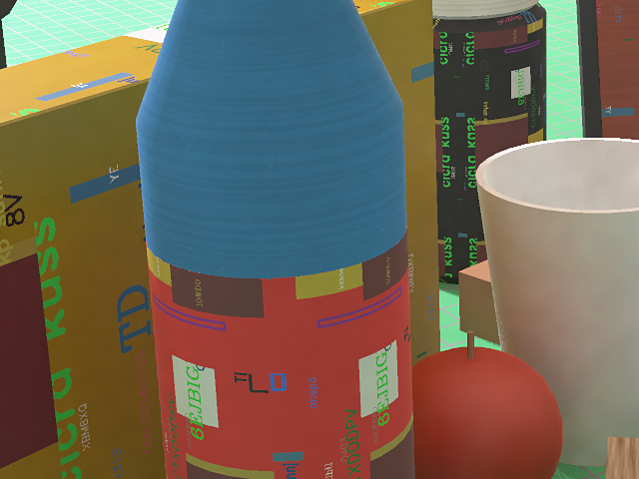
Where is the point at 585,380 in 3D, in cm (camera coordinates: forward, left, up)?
(65.7, -10.1, -5.3)

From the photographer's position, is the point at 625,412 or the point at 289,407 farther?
the point at 625,412

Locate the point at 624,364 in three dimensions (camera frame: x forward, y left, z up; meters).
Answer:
(0.654, -0.115, -0.047)

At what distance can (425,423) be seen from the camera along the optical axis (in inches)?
24.14

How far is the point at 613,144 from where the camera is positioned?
70.2 centimetres

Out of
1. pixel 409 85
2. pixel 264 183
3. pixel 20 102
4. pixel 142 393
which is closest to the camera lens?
pixel 264 183

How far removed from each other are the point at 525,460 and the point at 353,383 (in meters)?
0.143

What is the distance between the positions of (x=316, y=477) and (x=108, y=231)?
0.116 metres

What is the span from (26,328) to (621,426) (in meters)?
0.246

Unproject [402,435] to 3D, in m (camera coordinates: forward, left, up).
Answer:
(0.512, -0.025, -0.058)

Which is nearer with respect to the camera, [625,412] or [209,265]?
[209,265]

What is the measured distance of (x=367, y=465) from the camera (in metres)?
0.500

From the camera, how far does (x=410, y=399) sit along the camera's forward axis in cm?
51.8

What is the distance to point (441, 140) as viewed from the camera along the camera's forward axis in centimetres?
82.4

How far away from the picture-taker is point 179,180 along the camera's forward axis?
0.470m

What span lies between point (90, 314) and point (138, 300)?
0.067 ft

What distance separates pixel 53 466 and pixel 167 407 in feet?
0.235

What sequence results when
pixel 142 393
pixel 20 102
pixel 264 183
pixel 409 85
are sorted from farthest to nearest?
pixel 409 85
pixel 142 393
pixel 20 102
pixel 264 183

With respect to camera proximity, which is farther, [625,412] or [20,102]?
[625,412]

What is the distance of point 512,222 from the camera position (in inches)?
25.29

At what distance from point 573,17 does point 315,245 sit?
92.2 centimetres

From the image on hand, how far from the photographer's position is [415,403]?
0.619 metres

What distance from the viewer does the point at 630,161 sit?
0.701 meters
